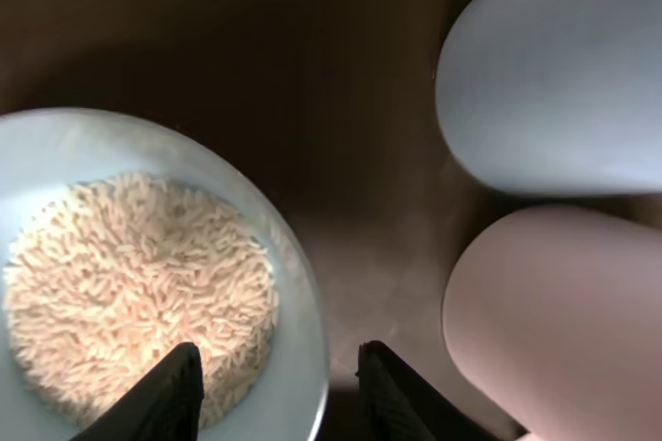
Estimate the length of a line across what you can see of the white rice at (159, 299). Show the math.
Physical size ≈ 9.4 cm
Edges: (4, 298), (278, 301)
Size in the image = √((278 − 4)² + (301 − 298)²) = 274 px
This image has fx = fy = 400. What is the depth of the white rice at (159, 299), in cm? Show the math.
Distance = focal length × physical size ÷ size in the image = 400 × 9.4 ÷ 274 = 13.7 cm
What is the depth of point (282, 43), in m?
0.131
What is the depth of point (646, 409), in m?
0.075
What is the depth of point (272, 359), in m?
0.136
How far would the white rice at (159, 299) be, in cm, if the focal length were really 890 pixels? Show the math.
Distance = focal length × physical size ÷ size in the image = 890 × 9.4 ÷ 274 = 30.5 cm
